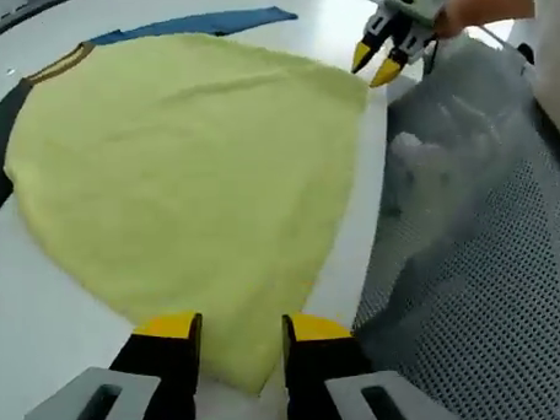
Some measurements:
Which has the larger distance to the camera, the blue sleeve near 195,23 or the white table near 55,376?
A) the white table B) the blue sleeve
B

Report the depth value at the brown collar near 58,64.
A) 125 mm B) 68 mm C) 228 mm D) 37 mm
C

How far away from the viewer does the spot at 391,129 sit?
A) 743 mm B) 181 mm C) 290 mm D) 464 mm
C

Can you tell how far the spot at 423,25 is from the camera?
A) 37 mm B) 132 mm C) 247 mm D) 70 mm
C

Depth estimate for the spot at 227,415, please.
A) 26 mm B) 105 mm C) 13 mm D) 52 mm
B

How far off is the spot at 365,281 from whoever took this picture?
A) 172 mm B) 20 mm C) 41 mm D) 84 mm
A

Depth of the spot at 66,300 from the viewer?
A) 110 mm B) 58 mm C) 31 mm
A

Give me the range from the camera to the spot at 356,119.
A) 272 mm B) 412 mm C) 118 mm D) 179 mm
A

